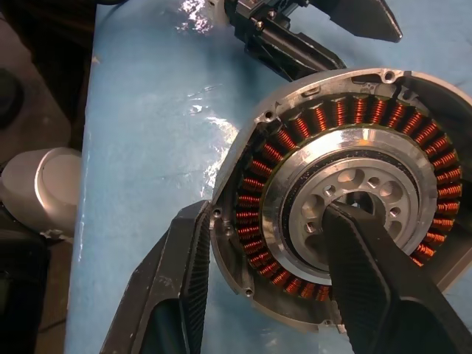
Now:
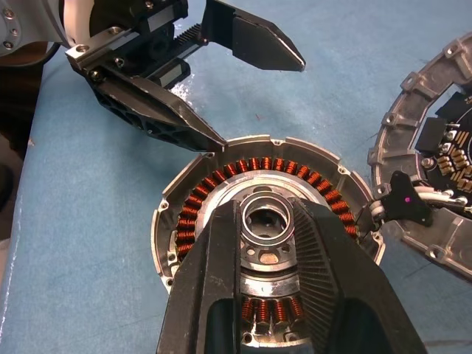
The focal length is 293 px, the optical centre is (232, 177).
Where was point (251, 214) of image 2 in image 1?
hidden
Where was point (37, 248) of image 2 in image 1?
[112, 155]
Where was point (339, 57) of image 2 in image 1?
hidden
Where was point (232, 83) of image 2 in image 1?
hidden
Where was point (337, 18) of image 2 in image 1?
out of view
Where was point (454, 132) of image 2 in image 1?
out of view
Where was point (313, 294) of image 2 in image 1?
on the gripper
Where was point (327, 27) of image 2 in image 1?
out of view
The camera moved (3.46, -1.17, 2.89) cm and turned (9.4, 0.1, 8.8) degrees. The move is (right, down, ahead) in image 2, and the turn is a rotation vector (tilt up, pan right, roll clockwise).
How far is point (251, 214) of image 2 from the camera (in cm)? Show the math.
In image 1: hidden, so can't triangulate
Estimated depth ≈ 11.1 cm
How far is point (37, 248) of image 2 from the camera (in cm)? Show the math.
In image 1: (112, 155)
Lens distortion: small
Corrected for the turn = (112, 155) rotated by (-9.4, -0.1, -8.8) degrees = (112, 222)
Disparity in x = 112 − 37 = 75 px
Pixels from centre = 112 − 232 = -120 px
Depth = (focal length × move right − pixels from centre × move ahead) / disparity = (293 × 3.46 − (-120) × 2.89) / 75 = (1013.78 − (-346.8)) / 75 = 1360.58 / 75 = 18.1 cm
